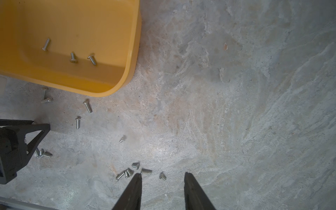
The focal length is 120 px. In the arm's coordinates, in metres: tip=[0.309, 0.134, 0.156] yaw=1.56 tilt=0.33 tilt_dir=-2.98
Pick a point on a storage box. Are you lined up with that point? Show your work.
Storage box: at (135, 45)
Spot straight below the gripper: (167, 127)
Offset right in the image: about -0.047 m
Offset up in the image: about 0.125 m
Image right, in the arm's axes = (cos(yaw), sin(yaw)) = (cos(1.56), sin(1.56)) = (0.011, 1.000)
Image up, in the arm's axes = (-sin(yaw), cos(yaw)) = (-1.000, 0.011)
Move = offset right * image right + offset up * image up = -0.047 * (0.011, 1.000) + 0.125 * (-1.000, 0.011) = (-0.126, -0.046) m
Goal = tip + move = (0.309, 0.134) + (-0.126, -0.046) = (0.183, 0.088) m
Length of the move = sqrt((-0.126)^2 + (-0.046)^2) = 0.134 m
Lined up (within 0.02 m)? 0.134 >= 0.02, so no
